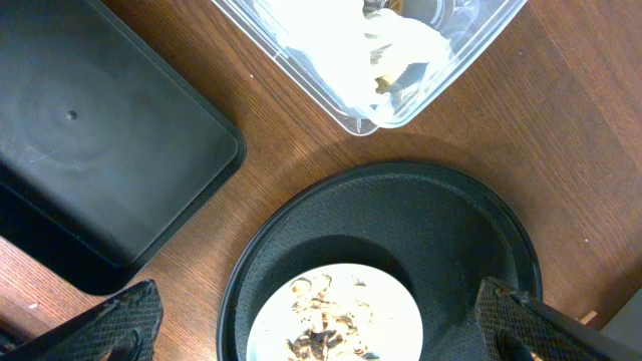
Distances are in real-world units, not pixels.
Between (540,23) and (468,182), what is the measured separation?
0.190 m

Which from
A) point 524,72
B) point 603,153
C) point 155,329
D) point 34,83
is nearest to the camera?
point 155,329

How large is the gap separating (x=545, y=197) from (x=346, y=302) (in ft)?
0.868

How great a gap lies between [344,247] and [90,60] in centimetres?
28.8

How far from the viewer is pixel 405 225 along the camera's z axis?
350 millimetres

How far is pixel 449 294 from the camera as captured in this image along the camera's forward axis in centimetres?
37.3

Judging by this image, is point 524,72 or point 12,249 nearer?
point 12,249

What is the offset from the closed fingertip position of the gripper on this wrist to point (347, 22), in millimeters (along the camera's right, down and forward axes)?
(20, -157, 157)

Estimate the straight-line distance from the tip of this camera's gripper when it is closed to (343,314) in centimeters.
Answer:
26.0

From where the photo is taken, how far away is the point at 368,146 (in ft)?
1.095

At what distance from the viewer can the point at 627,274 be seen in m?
0.420

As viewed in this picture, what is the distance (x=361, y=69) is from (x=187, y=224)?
214 millimetres

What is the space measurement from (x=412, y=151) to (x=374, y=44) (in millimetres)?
122

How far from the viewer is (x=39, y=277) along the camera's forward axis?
0.968 feet

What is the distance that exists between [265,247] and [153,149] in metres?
0.138

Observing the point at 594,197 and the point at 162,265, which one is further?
the point at 594,197

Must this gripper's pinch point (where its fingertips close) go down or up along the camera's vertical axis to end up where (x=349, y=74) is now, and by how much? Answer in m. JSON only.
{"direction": "up", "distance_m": 0.124}

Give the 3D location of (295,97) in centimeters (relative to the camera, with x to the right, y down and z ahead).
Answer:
(-2.6, -8.1, 31.3)

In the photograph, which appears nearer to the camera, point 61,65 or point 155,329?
point 155,329

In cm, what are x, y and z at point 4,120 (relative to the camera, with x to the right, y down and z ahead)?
(-26.8, -5.1, 27.2)

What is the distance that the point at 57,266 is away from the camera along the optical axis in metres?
0.273

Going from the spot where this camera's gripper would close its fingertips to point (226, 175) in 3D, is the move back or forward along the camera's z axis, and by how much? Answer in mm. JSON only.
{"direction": "forward", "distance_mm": 211}

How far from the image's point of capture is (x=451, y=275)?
14.55 inches

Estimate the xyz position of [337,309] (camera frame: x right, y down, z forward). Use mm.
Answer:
(15, 131, 332)

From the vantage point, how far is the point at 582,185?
38.8cm

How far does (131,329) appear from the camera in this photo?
0.081 meters

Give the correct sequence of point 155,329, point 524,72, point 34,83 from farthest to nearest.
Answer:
point 524,72
point 34,83
point 155,329
